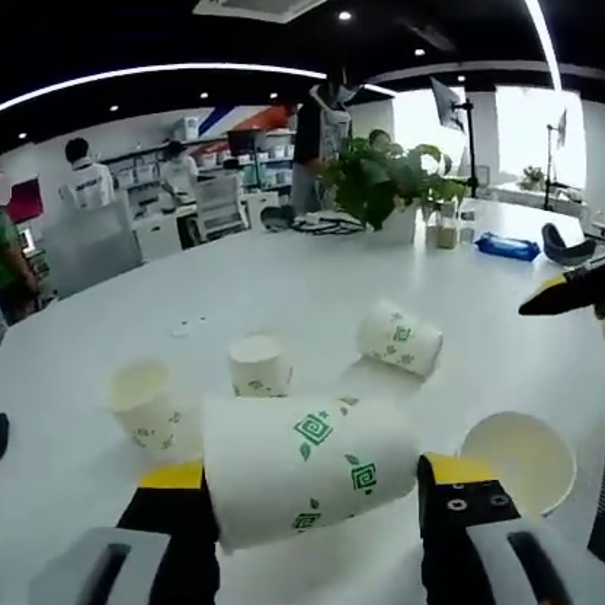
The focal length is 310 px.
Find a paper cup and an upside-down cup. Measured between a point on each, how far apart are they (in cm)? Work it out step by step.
Paper cup: pixel (304, 466), depth ≈ 9.4 cm
Upside-down cup: pixel (258, 364), depth ≈ 24.8 cm
Gap across the image ≈ 4.4 cm
Depth gap = 24.8 − 9.4 = 15.4 cm
Straight-line distance = √(gap across the image² + depth gap²) = √(4.4² + 15.4²) = 16.0 cm
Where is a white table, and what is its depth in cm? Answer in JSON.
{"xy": [278, 281], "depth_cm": 64.3}
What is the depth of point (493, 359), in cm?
33.6
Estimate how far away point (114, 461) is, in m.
0.243
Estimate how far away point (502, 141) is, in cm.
397.3
